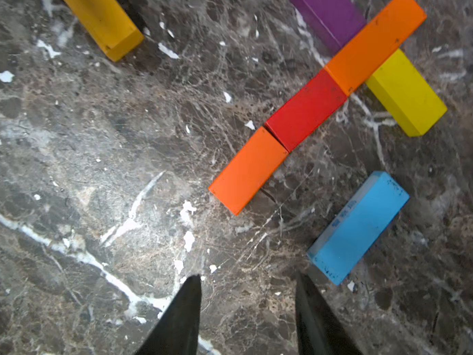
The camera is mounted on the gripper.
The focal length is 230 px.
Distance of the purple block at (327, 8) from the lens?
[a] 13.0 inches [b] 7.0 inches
b
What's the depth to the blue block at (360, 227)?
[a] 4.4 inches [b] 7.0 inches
b
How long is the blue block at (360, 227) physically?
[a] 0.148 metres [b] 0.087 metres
b
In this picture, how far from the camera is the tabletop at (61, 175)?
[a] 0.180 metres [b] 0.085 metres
a
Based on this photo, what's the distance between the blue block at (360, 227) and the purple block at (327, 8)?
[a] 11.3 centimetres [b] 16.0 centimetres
b
